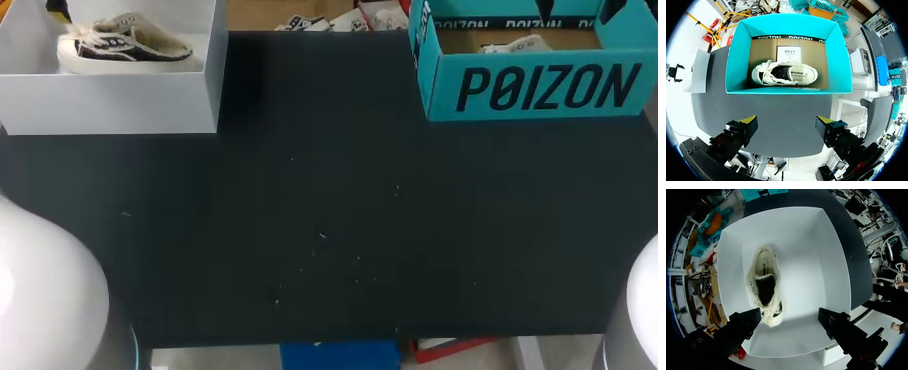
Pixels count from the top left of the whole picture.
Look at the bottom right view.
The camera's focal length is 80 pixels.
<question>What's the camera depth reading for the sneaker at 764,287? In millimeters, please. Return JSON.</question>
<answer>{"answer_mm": 205}</answer>
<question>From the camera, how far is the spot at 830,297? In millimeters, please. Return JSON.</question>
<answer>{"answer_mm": 252}</answer>
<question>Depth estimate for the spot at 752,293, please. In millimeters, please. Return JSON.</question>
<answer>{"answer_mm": 188}</answer>
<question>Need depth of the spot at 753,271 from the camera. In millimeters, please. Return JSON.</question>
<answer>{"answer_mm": 205}</answer>
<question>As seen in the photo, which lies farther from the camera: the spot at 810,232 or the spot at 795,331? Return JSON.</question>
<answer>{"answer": "spot at 810,232"}</answer>
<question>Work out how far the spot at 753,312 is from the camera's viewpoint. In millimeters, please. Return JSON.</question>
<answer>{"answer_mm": 82}</answer>
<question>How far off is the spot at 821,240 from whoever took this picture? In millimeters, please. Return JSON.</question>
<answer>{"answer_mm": 223}</answer>
